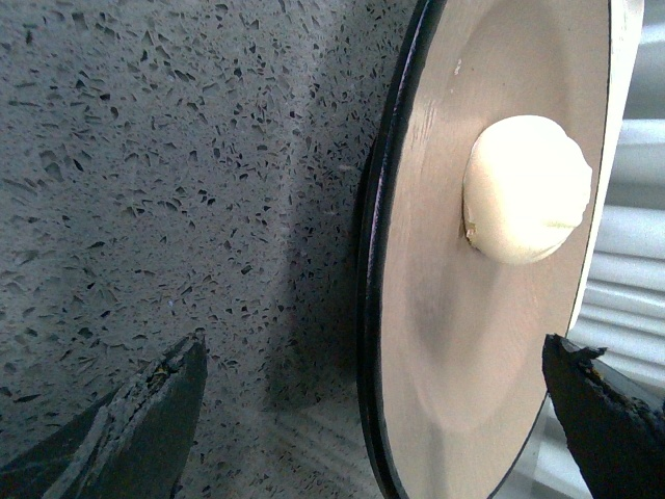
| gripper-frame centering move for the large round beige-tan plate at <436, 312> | Right 3.3 cm, then down 3.1 cm |
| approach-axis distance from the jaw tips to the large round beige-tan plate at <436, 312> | 5.3 cm |
